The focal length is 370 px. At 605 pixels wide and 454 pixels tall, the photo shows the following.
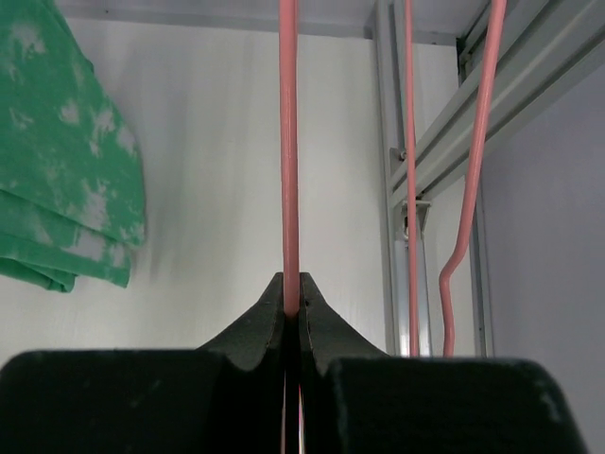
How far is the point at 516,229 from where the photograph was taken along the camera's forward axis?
0.443m

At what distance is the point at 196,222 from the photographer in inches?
18.81

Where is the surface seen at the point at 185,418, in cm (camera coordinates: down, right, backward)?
(1.5, -1.0, -3.0)

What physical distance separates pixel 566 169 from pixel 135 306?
501 mm

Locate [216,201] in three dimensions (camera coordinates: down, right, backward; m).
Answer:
(-0.037, -0.113, -0.486)

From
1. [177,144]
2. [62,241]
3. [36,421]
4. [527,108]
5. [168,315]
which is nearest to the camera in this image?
[36,421]

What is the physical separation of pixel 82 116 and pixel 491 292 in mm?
508

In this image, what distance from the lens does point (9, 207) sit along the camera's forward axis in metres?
0.240

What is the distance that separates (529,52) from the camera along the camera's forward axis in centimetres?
20.5

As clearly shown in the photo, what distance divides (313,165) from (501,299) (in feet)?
0.977

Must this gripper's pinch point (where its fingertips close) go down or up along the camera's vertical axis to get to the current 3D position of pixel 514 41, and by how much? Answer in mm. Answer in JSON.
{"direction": "up", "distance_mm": 132}

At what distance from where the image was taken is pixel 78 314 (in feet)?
1.457

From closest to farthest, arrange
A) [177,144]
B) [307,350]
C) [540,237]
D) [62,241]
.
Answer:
1. [307,350]
2. [62,241]
3. [540,237]
4. [177,144]

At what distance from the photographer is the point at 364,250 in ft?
1.585

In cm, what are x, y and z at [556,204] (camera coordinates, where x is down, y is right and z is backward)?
(-2.6, 26.3, -38.0)

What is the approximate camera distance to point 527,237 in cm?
42.4

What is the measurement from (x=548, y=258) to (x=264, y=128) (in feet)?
1.247

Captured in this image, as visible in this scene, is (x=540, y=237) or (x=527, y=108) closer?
(x=527, y=108)

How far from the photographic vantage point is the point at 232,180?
0.494 m

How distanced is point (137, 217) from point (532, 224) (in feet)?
1.467

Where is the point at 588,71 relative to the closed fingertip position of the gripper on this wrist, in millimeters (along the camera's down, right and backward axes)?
(-106, 158, -49)

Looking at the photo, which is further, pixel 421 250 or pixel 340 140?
pixel 340 140

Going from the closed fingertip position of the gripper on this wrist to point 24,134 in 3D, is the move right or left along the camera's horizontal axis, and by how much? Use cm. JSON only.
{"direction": "left", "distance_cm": 19.0}

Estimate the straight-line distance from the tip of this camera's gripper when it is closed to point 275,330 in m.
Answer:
0.060

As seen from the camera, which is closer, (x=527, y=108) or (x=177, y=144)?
(x=527, y=108)

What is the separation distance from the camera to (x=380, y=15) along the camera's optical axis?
1.740 ft

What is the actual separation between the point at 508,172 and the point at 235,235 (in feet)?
1.162
